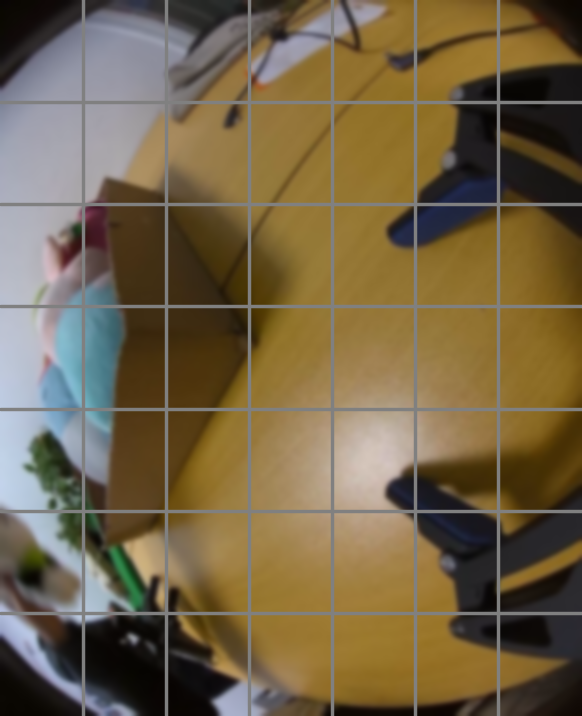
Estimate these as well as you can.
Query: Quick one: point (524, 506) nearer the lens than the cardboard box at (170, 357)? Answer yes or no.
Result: yes
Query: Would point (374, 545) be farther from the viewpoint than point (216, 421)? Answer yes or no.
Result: no
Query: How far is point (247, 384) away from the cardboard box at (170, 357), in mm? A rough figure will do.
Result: approx. 60mm
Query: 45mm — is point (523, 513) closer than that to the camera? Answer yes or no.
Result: no
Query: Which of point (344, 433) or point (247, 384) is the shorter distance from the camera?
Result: point (344, 433)
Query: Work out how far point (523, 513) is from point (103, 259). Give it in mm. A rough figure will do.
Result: approx. 292mm
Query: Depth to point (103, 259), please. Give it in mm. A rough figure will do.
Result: approx. 151mm
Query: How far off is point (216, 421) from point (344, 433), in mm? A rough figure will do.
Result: approx. 110mm
